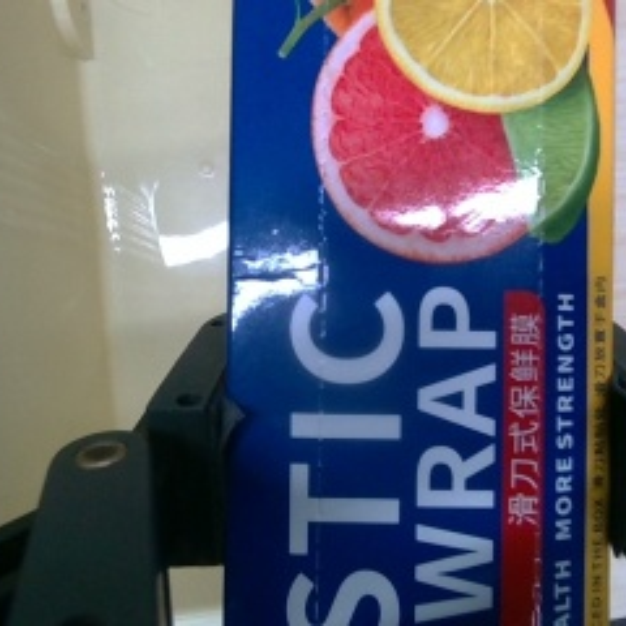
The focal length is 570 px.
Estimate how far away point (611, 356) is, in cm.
8.0
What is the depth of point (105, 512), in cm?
5.8
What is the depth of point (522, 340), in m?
0.079
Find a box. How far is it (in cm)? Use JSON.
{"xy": [421, 280], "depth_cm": 7.9}
